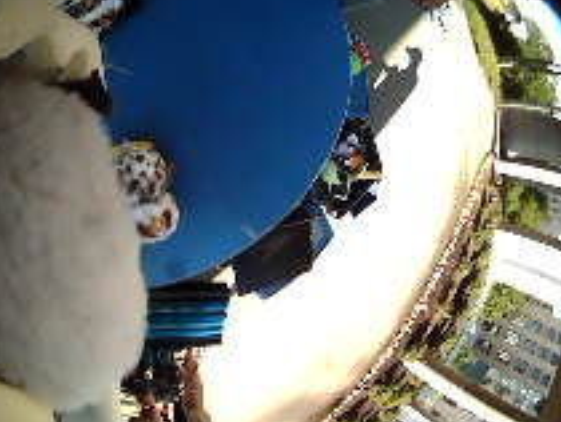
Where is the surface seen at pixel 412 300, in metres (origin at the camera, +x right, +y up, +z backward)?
(2.425, -1.594, -3.102)

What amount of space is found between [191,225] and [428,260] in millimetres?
4006

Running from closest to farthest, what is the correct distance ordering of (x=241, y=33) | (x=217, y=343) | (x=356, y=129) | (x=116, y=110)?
(x=116, y=110) → (x=241, y=33) → (x=217, y=343) → (x=356, y=129)

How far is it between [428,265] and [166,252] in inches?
162.81

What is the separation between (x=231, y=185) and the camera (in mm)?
358

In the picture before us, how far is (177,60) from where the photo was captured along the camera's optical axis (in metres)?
0.258

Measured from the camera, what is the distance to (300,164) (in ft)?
1.384

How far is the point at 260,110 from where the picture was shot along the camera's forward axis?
0.353m

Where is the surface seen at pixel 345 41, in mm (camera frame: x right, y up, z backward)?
(184, 442, -418)

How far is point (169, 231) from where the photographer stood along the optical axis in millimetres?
265

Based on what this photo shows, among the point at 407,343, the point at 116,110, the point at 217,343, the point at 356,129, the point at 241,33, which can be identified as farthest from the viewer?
the point at 407,343

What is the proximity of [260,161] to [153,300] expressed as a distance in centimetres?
37.2

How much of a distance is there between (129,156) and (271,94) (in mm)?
278

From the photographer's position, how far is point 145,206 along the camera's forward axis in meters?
0.226

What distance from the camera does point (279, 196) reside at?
1.354 feet

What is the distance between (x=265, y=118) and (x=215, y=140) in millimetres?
108

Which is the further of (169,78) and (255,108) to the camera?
(255,108)

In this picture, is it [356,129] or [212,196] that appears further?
[356,129]

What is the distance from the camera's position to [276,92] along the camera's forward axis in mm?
360

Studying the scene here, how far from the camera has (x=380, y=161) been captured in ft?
3.973

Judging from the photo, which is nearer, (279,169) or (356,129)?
(279,169)

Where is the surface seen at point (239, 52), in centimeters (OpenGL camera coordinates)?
(-7.0, 29.6, -30.6)

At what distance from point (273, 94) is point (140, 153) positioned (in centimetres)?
27.0
